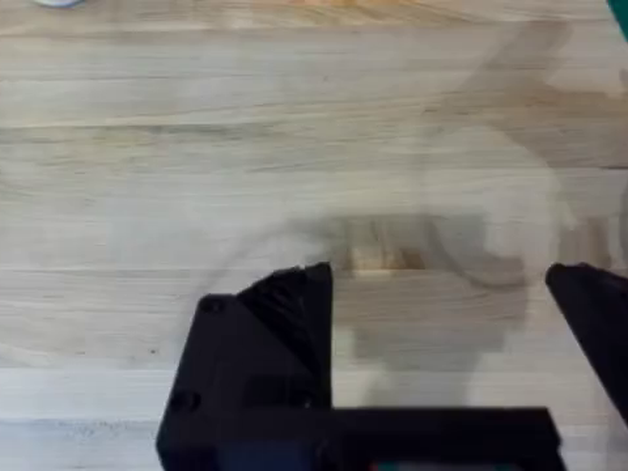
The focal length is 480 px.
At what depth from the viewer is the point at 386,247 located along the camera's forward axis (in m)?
0.43

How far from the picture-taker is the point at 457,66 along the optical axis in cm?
43.8

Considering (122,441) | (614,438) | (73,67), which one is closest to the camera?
(614,438)

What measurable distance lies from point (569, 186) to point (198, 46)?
0.37 metres

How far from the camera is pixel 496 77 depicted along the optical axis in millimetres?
434

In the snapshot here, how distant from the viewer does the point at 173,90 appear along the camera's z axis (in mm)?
462

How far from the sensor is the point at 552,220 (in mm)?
420

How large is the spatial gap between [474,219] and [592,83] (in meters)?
0.16

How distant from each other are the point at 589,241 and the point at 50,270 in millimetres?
498

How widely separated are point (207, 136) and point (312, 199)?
11.6 centimetres

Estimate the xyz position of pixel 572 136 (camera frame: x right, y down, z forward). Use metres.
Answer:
(0.234, -0.089, 0.423)

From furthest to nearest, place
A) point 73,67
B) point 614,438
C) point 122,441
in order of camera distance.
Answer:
point 73,67, point 122,441, point 614,438

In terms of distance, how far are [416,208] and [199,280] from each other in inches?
8.32

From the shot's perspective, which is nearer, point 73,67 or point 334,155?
point 334,155

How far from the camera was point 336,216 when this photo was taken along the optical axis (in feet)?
1.44

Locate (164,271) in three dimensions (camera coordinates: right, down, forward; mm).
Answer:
(-139, 34, 450)

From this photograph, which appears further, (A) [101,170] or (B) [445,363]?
(A) [101,170]

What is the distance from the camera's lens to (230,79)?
45.7 centimetres

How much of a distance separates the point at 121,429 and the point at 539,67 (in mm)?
508

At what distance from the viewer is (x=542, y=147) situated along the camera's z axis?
1.396ft

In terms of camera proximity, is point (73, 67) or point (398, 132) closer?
point (398, 132)

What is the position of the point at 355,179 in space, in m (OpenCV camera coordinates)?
(0.038, -0.051, 0.440)

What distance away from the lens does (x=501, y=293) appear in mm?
420
